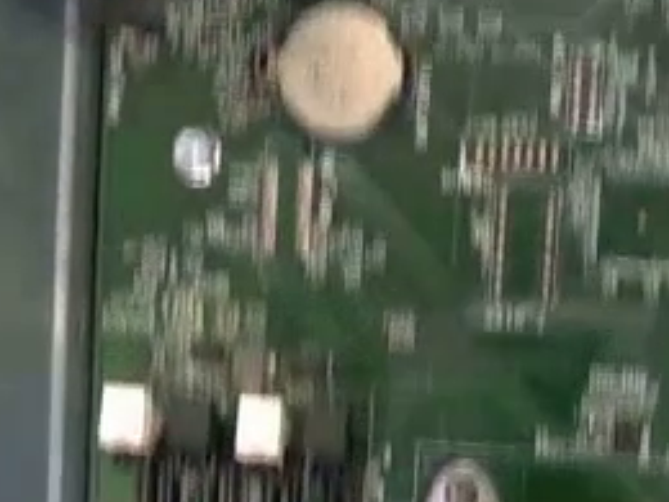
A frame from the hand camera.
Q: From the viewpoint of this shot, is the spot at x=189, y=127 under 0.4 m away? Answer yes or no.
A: Yes
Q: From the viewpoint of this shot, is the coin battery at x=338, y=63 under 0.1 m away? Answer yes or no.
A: No
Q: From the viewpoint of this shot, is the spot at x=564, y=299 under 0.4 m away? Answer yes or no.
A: Yes
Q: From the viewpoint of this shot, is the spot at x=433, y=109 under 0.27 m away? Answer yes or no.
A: Yes
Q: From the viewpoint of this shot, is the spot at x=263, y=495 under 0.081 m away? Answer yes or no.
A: No
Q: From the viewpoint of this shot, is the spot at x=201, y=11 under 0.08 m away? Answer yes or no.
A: No
